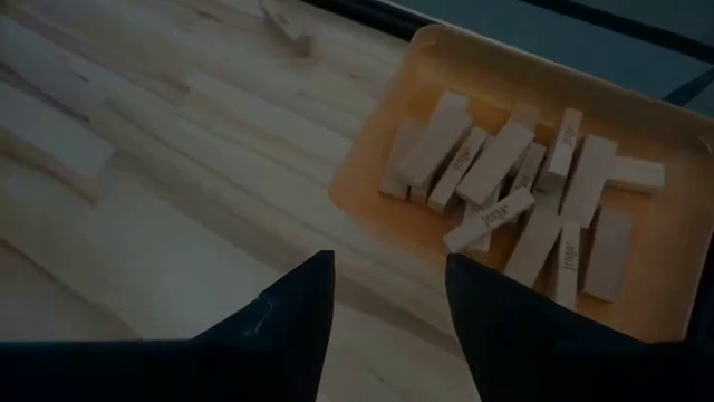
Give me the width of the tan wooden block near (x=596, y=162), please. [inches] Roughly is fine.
Something like 1 inch.
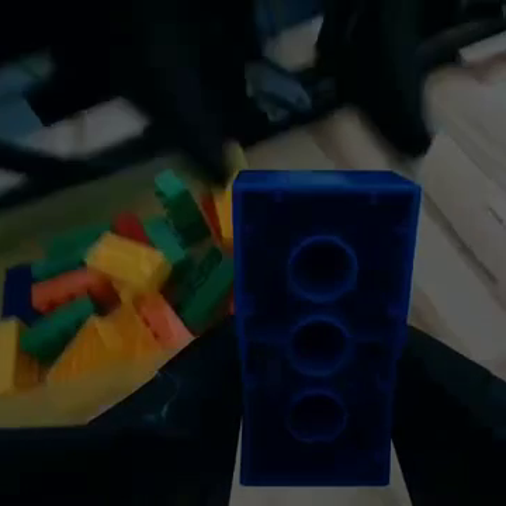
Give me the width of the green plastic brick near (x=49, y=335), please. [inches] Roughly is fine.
Something like 1 inch.
